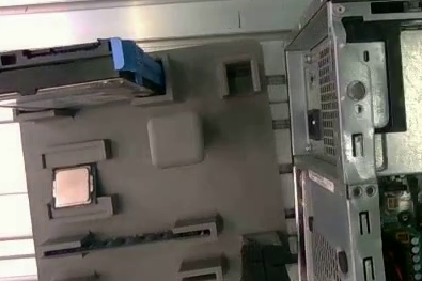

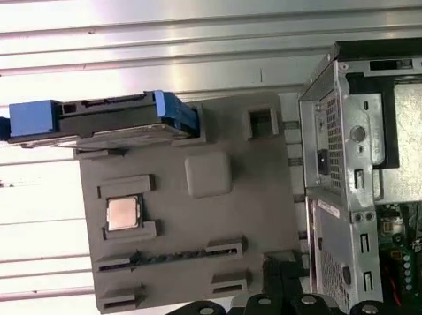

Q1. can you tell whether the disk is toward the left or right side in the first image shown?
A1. left

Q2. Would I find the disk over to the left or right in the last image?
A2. left

